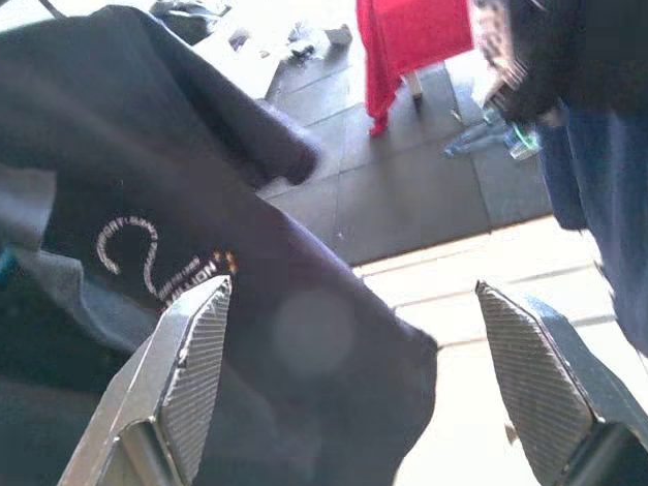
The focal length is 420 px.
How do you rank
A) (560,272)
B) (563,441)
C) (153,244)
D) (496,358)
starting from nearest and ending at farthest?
(563,441), (496,358), (153,244), (560,272)

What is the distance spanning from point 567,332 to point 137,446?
8.0 cm

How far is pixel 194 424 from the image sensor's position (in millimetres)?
81

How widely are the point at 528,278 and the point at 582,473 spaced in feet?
3.226

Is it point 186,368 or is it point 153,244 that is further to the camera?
point 153,244

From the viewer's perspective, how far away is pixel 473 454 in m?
0.816

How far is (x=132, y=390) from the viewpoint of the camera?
7.3 cm

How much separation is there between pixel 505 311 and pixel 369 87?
148.1 cm

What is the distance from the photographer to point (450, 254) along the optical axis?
1086 millimetres

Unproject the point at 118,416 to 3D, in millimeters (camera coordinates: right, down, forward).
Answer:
(-34, 28, 69)

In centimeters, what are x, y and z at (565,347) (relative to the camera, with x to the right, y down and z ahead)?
(4.5, 1.9, 7.9)

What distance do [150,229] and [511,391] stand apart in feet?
1.154

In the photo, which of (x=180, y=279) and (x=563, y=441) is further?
(x=180, y=279)

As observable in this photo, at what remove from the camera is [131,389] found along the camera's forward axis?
73mm

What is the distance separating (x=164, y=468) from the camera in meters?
0.072

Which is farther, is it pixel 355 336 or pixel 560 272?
pixel 560 272

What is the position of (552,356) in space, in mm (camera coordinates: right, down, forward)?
(42, 21, 78)

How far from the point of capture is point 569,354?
77 millimetres

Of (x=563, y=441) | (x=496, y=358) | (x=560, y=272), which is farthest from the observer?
(x=560, y=272)

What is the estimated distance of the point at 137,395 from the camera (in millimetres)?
72

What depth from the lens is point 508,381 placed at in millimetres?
97
